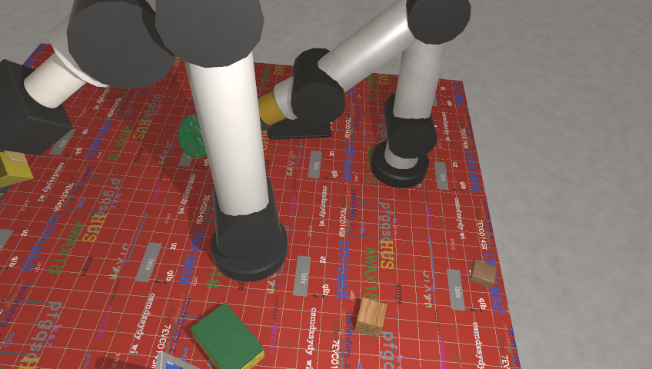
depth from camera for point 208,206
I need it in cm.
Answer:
92.0cm.
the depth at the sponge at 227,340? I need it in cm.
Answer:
71.3cm.
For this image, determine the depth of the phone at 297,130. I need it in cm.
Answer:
106.6cm.
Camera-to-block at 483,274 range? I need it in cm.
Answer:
83.1cm.
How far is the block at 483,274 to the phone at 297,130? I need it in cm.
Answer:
50.2cm.
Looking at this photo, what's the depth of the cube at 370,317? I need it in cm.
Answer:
74.3cm.
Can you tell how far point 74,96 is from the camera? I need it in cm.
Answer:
111.0cm.
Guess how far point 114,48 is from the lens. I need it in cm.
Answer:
47.7cm.
